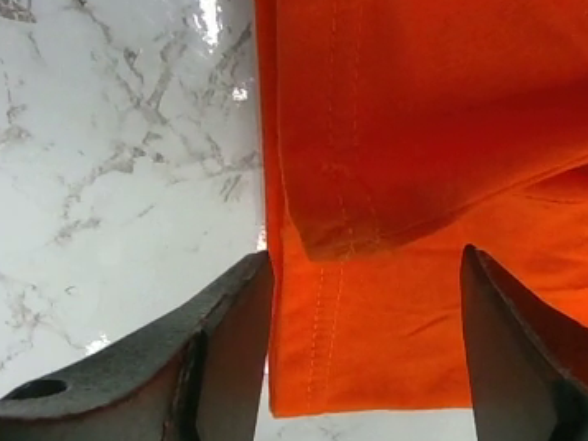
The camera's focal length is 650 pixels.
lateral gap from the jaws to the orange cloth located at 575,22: right: 50 mm
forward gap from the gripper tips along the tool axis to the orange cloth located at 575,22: 46 mm
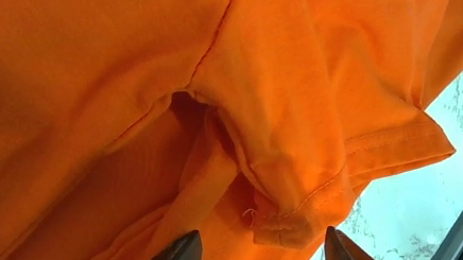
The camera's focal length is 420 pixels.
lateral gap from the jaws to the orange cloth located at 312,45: right: 17 mm
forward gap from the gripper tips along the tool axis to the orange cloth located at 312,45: 43 mm
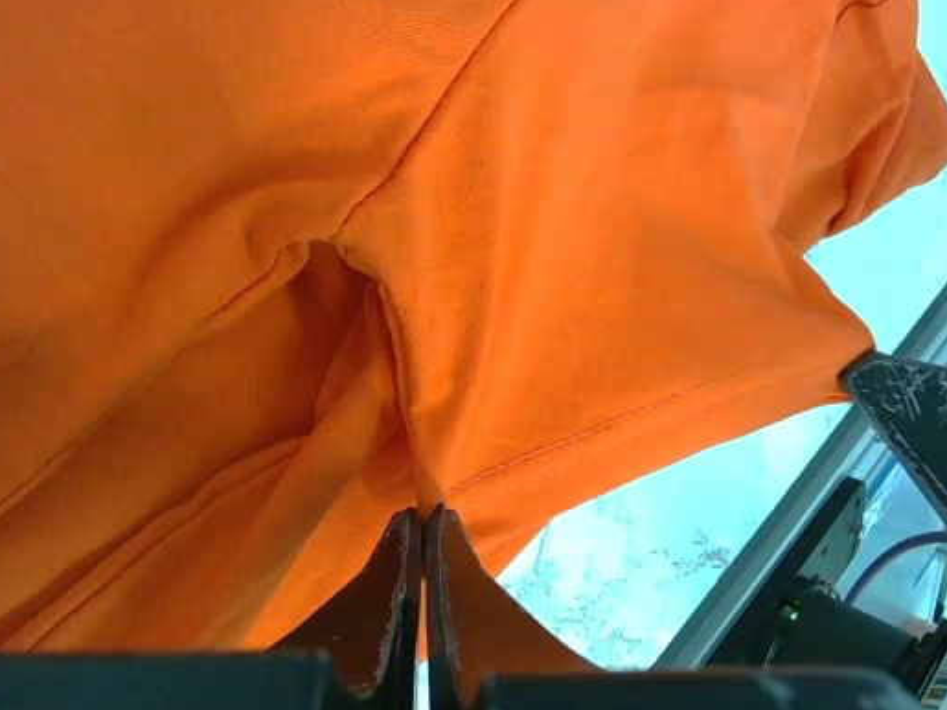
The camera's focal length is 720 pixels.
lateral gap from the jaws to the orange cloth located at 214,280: left: 33 mm
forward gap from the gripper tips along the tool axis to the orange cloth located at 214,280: 12 mm
